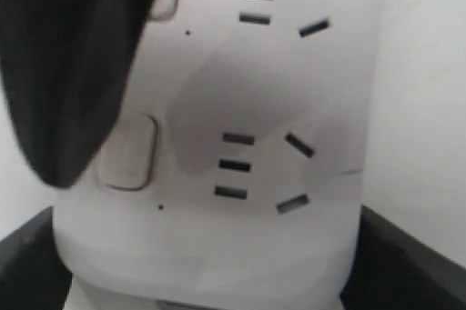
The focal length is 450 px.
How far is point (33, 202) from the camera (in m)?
0.131
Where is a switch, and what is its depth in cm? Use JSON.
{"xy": [126, 155], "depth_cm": 9.9}
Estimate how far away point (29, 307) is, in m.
0.092
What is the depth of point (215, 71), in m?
0.102
